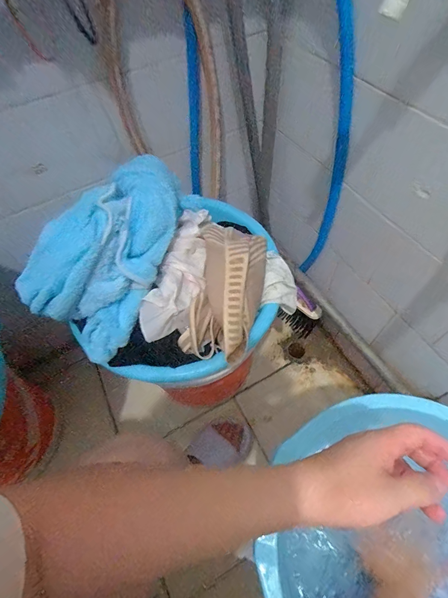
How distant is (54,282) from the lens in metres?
0.351

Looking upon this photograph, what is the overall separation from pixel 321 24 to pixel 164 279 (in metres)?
0.483

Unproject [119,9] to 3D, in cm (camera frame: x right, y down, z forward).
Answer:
(-13.6, -37.5, 39.9)

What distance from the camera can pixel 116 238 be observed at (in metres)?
0.364

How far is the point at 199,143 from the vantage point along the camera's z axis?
1.984 feet

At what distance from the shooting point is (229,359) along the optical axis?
396 mm

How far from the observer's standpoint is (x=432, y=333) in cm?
49.8

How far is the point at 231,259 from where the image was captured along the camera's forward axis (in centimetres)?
40.4

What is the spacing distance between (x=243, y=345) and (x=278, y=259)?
169 mm

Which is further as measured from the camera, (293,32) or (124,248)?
(293,32)

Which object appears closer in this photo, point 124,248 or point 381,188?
point 124,248

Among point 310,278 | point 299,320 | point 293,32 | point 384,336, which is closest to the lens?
point 293,32

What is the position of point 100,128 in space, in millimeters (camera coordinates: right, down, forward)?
(-195, -269, 487)

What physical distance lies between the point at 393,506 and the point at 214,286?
28.7 centimetres

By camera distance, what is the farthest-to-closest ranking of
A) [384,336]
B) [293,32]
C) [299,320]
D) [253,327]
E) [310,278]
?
[299,320], [310,278], [384,336], [293,32], [253,327]

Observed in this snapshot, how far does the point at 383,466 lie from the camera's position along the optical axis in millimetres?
224

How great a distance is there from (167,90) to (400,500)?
668mm

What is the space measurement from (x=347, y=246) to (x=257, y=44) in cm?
37.7

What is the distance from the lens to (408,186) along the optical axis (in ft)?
1.413

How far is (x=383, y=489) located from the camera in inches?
8.43

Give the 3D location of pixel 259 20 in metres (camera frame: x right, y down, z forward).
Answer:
(0.055, -0.430, 0.474)

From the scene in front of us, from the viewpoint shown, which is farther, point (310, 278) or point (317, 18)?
point (310, 278)

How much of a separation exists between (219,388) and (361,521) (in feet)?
2.007
